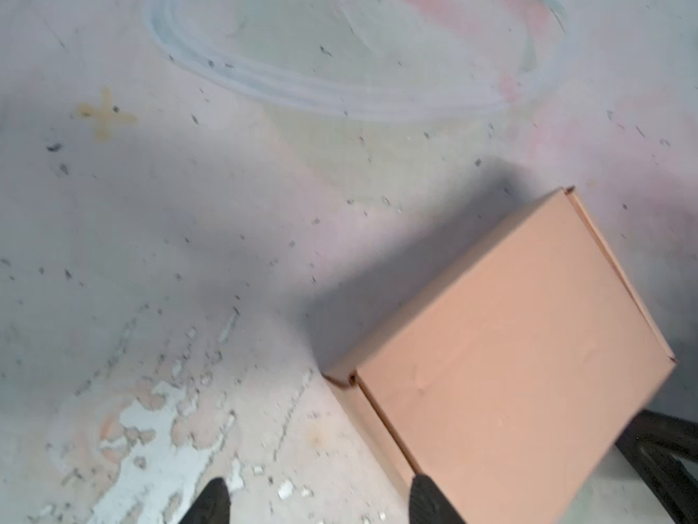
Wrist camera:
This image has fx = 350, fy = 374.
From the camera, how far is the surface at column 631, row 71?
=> It's 30.3 cm away.
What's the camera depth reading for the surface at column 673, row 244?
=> 29.0 cm or so.
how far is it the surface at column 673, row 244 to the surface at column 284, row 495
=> Straight line: 32.2 cm.
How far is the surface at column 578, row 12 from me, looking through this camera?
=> Its depth is about 29.1 cm.
